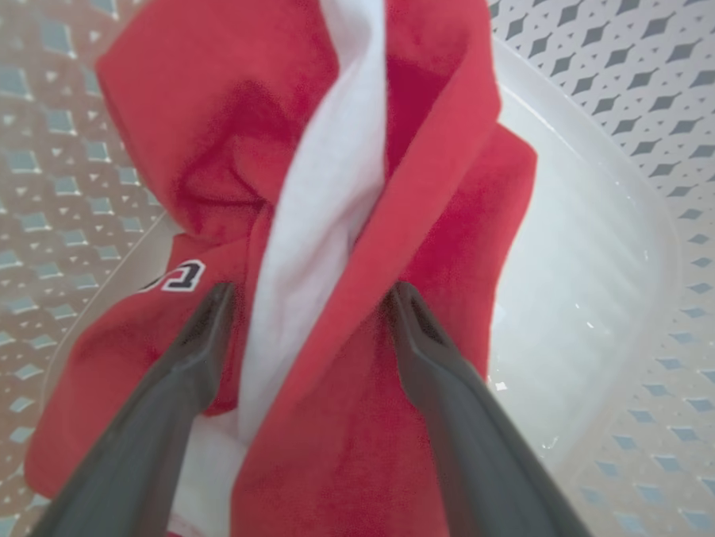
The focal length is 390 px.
whether the basket near (714, 98) is farther from the viewer than the spot at (605, 242)
Format: JSON

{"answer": false}

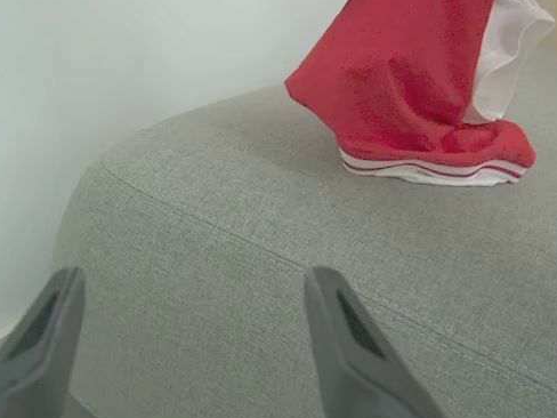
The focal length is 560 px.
whether the spot at (65, 77) is farther from the viewer than the seat near (486, 312)
Format: JSON

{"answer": true}

